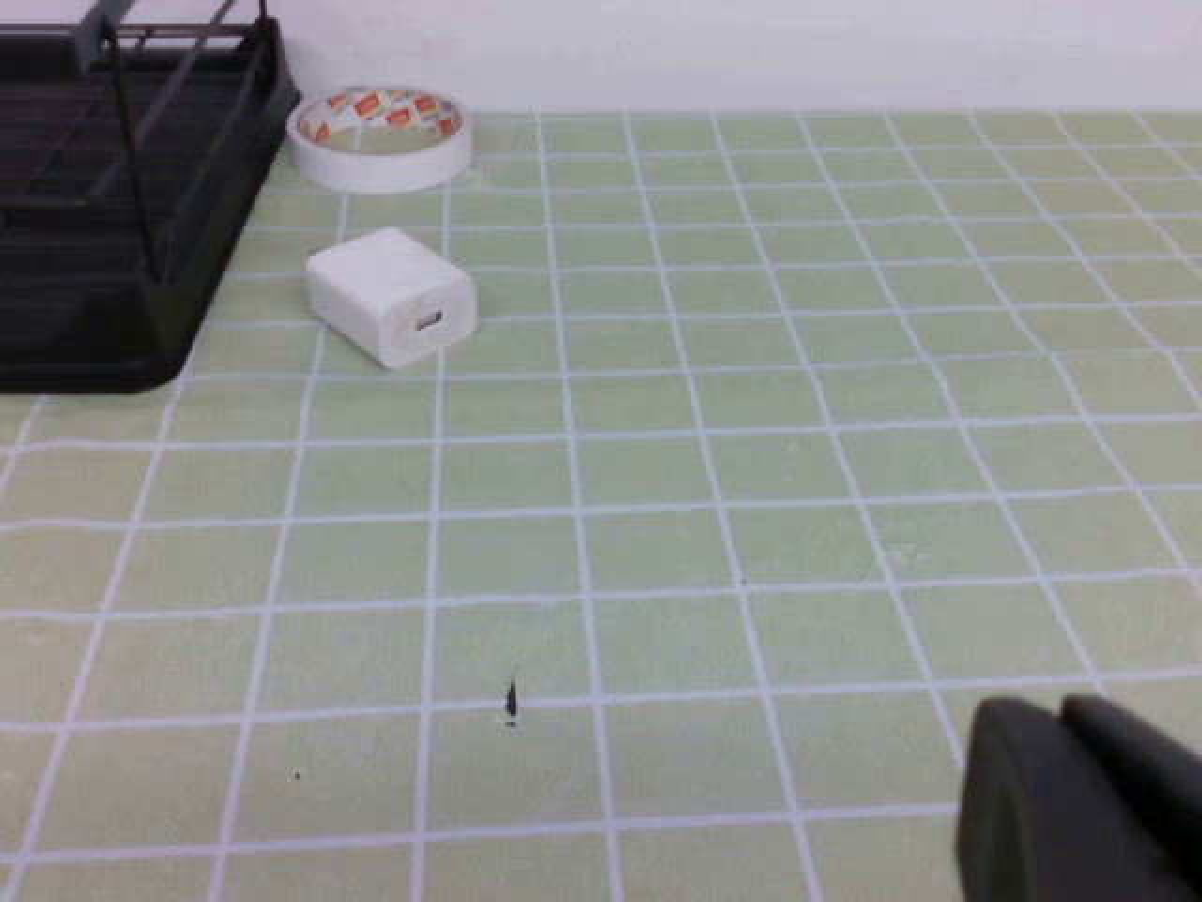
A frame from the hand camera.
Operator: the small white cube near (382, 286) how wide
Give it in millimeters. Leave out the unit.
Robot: 63
